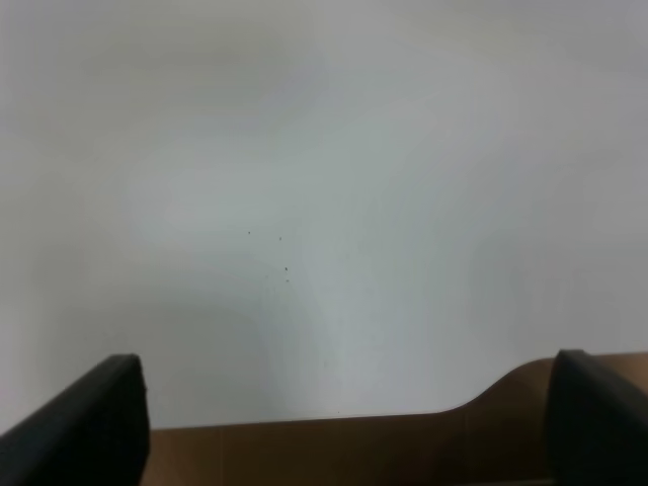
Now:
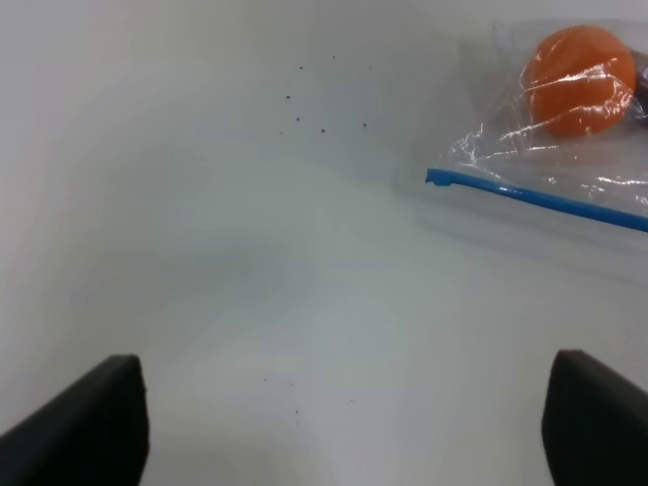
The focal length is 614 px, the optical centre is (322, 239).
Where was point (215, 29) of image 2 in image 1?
out of view
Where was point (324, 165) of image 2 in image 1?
out of view
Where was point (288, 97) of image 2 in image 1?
out of view
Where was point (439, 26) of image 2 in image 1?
out of view
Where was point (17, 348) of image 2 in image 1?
out of view
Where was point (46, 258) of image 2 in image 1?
out of view
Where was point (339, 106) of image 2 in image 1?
out of view
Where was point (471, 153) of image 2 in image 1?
out of view
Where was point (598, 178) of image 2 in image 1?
out of view
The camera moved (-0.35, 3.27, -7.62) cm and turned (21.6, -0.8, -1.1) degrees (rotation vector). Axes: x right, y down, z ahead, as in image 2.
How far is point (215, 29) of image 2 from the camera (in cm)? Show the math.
Same point in image 1: out of view, so can't triangulate
Estimated depth ≈ 46.6 cm
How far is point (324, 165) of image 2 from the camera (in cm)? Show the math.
Same point in image 1: out of view, so can't triangulate
Estimated depth ≈ 42.3 cm
